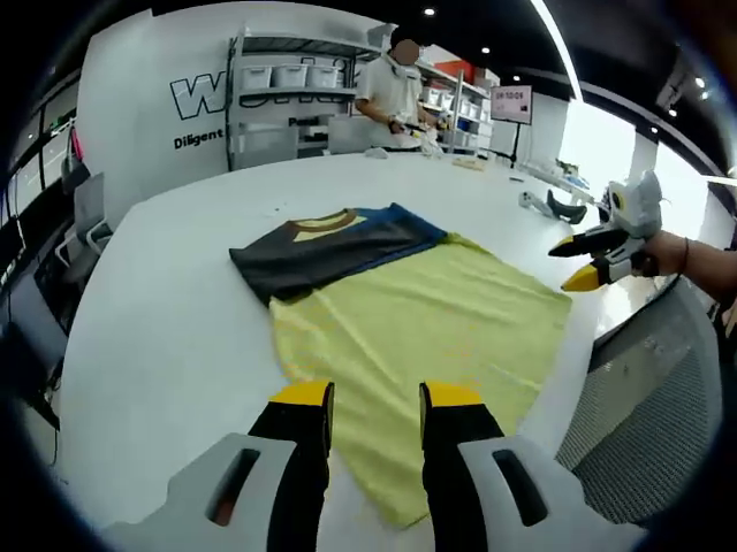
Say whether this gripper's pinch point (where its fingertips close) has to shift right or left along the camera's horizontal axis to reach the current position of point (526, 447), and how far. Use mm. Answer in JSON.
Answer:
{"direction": "right", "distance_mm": 47}

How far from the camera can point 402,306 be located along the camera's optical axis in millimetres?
268

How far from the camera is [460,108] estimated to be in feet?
9.696

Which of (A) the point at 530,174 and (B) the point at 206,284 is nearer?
(B) the point at 206,284

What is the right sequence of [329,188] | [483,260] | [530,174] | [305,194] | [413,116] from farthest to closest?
[530,174]
[413,116]
[329,188]
[305,194]
[483,260]

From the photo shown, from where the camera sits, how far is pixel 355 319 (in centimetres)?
24.7

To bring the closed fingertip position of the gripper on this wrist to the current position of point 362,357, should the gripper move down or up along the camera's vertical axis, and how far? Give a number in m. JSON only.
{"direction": "down", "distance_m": 0.022}

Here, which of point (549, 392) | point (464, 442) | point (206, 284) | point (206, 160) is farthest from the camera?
point (206, 160)

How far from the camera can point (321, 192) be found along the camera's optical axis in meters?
0.575

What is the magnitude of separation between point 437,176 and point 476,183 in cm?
16.0

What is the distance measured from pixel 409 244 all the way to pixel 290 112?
2.673m

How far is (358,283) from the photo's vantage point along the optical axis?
294 mm

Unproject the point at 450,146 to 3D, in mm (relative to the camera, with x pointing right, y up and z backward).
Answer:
(1108, 1877, -3080)

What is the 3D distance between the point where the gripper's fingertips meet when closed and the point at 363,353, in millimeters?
91

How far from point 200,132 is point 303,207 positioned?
7.502ft

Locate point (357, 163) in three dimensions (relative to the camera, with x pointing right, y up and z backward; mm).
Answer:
(-70, 458, -928)

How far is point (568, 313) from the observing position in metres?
0.271

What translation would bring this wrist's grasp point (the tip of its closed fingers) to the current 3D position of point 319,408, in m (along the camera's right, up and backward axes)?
(-0.018, 0.000, 0.044)

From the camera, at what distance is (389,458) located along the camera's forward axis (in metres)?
0.137

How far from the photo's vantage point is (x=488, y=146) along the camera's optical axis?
13.564ft

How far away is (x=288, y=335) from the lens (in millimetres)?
216

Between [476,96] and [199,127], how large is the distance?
173.10 inches

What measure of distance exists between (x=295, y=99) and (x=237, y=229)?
2.592 metres

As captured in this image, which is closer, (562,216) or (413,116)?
(562,216)

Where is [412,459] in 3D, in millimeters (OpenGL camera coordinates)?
(27, -131, -137)

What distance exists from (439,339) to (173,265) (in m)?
0.403

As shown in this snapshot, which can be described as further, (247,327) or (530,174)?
(530,174)
